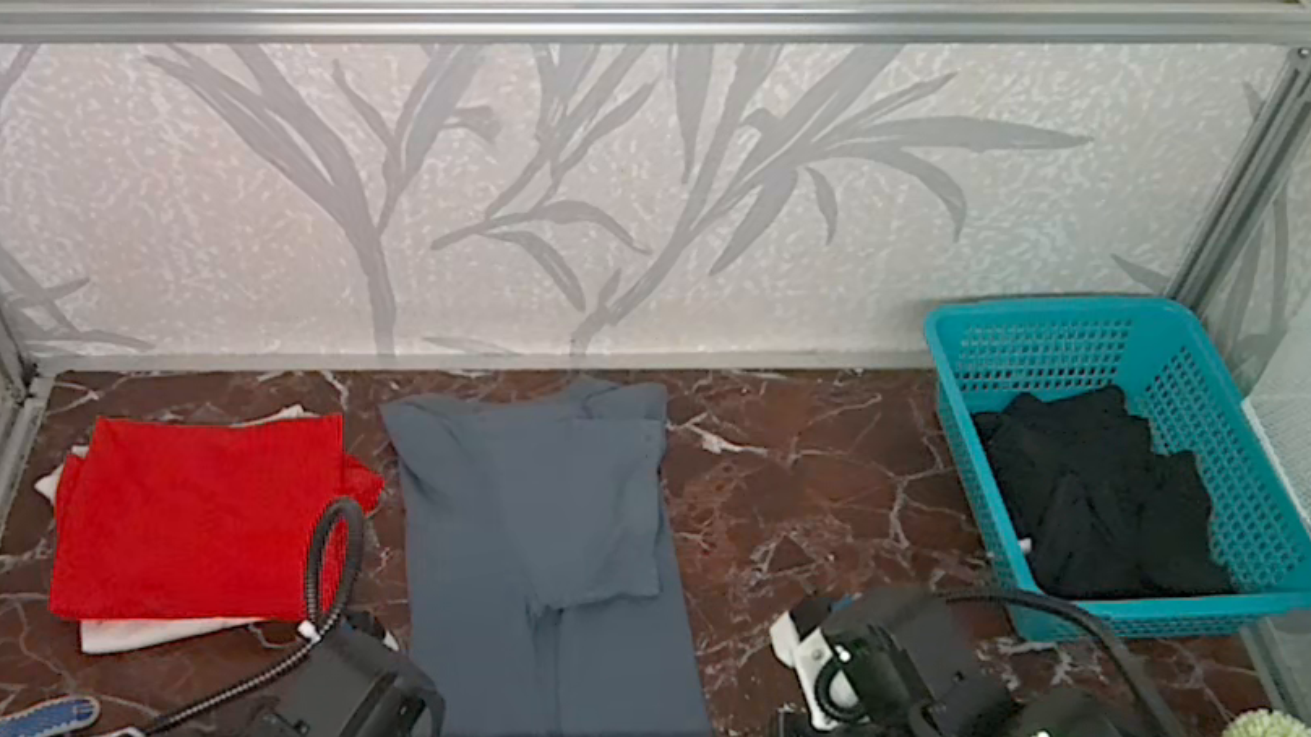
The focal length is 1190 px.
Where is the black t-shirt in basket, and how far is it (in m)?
(1087, 491), 1.067 m
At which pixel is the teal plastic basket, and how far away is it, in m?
(1186, 390), 1.115 m
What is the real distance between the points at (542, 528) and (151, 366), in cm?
47.0
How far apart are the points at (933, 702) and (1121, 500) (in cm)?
59.3
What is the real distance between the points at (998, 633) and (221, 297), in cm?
81.4
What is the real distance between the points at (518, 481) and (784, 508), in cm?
25.4
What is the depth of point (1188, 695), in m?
1.001
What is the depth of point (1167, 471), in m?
1.113
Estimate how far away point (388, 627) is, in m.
1.021
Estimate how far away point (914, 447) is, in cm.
118.5
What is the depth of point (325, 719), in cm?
58.6
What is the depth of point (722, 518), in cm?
111.7
